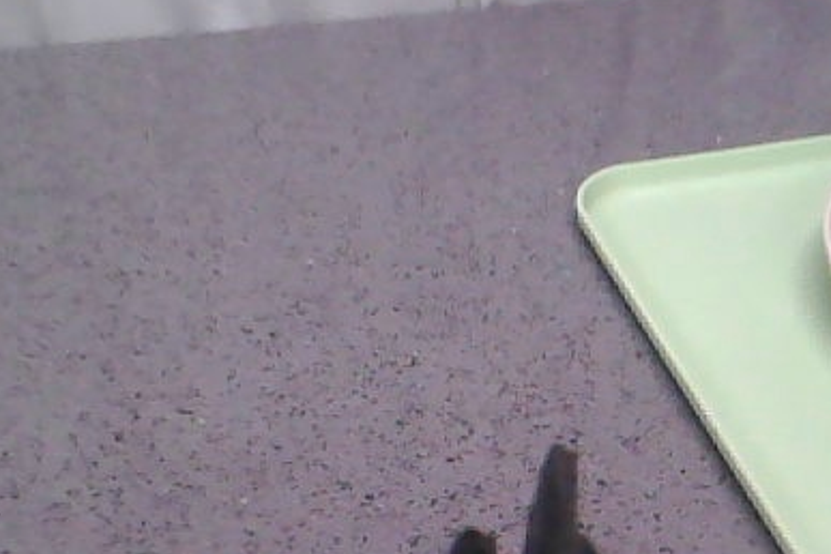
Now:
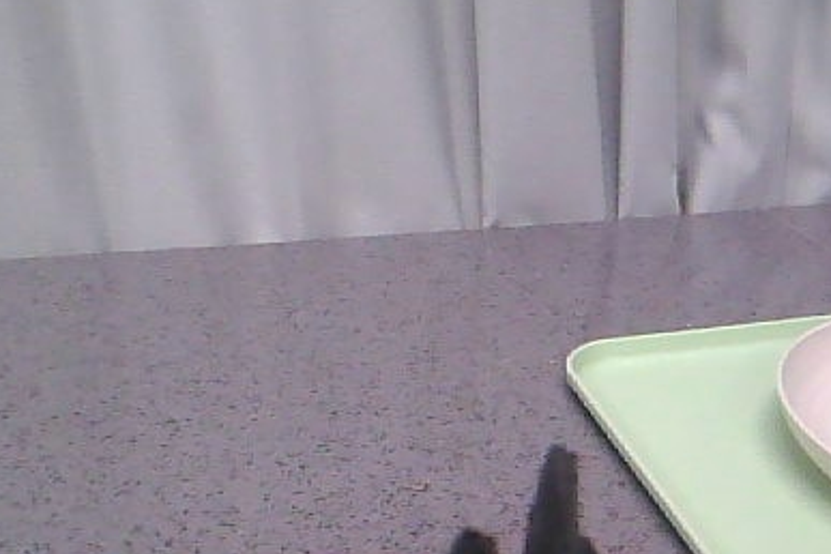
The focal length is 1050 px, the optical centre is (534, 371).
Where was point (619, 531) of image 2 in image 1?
[635, 417]
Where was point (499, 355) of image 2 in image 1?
[498, 181]
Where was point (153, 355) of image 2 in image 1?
[100, 183]
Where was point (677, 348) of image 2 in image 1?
[704, 172]
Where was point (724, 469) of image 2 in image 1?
[756, 334]
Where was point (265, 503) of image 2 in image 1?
[229, 382]
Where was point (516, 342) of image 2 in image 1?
[518, 163]
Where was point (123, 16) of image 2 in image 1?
out of view
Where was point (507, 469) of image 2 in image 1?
[507, 334]
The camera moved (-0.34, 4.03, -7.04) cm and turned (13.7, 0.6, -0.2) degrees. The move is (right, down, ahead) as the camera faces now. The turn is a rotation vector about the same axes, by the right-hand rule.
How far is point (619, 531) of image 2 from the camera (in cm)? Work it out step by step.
In image 1: (635, 417)
Lens distortion: small
With the camera's turn undone = (635, 417) rotated by (-13.7, -0.6, 0.2) degrees = (627, 676)
Shift in y = 676 - 531 = 145 px
Pixels from centre = 676 - 371 = 305 px
Depth = (focal length * move down - pixels from centre * move ahead) / shift = (1050 * 4.03 - 305 * (-7.04)) / 145 = (4231.5 - (-2147.2)) / 145 = 6378.7 / 145 = 44.0 cm
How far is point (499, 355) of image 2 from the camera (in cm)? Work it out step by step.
In image 1: (498, 181)
Lens distortion: small
With the camera's turn undone = (498, 181) rotated by (-13.7, -0.6, 0.2) degrees = (488, 434)
Shift in y = 434 - 355 = 79 px
Pixels from centre = 434 - 371 = 63 px
Depth = (focal length * move down - pixels from centre * move ahead) / shift = (1050 * 4.03 - 63 * (-7.04)) / 79 = (4231.5 - (-443.52)) / 79 = 4675.02 / 79 = 59.2 cm
